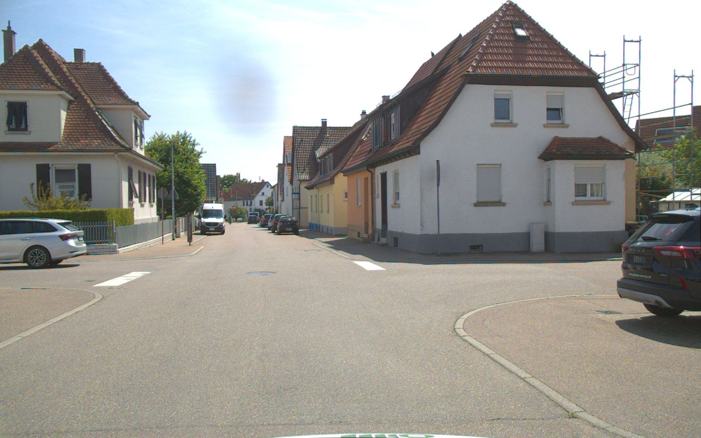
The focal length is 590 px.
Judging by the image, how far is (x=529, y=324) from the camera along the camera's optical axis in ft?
27.6

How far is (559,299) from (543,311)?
1620 millimetres

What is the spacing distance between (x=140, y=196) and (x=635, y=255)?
28985 mm

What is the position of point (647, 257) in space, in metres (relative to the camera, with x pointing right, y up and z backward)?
(4.13, -0.57, -8.38)

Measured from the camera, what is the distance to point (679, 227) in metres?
8.04

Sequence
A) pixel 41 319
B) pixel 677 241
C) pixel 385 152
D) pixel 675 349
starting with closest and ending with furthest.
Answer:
pixel 675 349 → pixel 677 241 → pixel 41 319 → pixel 385 152

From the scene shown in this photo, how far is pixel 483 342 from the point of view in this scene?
7435 millimetres

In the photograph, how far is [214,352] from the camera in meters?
6.65

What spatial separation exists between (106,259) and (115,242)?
9.35 feet

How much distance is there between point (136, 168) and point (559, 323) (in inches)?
1098

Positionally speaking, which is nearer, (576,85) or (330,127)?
(576,85)

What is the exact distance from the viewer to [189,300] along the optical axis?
1040cm

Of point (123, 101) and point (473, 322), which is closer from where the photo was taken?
point (473, 322)

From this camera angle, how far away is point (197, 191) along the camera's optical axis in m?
49.1

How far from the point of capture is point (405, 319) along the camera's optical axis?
29.3 ft

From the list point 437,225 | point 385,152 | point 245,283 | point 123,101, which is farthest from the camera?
point 123,101

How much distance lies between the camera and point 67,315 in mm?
8859

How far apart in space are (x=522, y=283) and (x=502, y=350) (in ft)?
22.0

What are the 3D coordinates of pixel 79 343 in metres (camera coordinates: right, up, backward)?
(-3.29, -1.45, -7.00)

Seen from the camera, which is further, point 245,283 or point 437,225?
point 437,225

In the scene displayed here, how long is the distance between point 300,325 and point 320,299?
2.31 m

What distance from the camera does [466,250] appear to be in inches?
853

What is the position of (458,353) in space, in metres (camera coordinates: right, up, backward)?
(1.16, -1.50, -6.72)
